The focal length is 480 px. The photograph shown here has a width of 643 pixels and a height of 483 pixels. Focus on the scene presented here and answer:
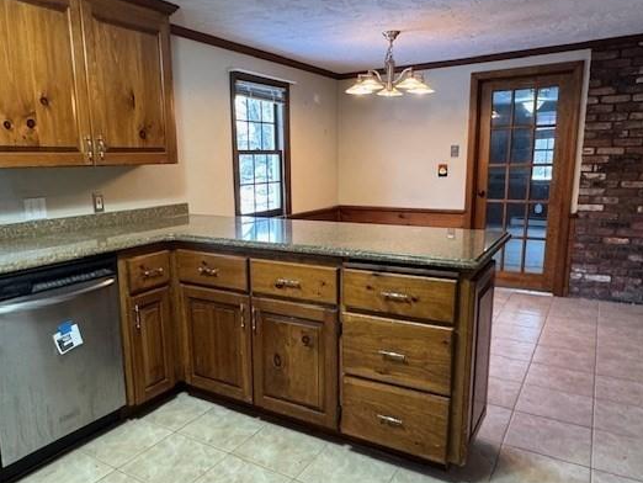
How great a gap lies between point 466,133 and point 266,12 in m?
2.60

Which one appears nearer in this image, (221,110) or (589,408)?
(589,408)

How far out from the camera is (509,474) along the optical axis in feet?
6.67

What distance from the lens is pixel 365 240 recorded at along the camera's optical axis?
222cm

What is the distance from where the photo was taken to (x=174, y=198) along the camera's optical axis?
11.1 ft

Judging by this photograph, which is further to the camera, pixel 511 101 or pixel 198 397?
pixel 511 101

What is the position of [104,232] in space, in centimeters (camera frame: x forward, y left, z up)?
(261, 121, 5)

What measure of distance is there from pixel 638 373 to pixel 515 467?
143 centimetres

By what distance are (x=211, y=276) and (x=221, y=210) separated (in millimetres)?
1475

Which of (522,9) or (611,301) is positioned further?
(611,301)

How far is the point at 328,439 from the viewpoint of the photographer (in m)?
2.27

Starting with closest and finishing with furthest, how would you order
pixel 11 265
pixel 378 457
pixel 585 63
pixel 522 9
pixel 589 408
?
pixel 11 265, pixel 378 457, pixel 589 408, pixel 522 9, pixel 585 63

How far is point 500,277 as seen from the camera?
4978mm

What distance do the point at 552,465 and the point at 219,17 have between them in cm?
310

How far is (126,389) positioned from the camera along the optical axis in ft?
7.61

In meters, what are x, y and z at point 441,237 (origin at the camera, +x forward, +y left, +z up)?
(2.30, -0.56, 0.02)

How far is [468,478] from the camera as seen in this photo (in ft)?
6.57

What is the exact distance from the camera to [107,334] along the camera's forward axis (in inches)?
86.7

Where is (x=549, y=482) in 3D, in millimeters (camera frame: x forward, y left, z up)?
(1988, -928, -982)

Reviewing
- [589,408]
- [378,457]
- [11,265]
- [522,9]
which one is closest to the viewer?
[11,265]

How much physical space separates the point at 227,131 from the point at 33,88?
176 cm

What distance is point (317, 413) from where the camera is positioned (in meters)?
2.23

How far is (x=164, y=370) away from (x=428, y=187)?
11.6ft
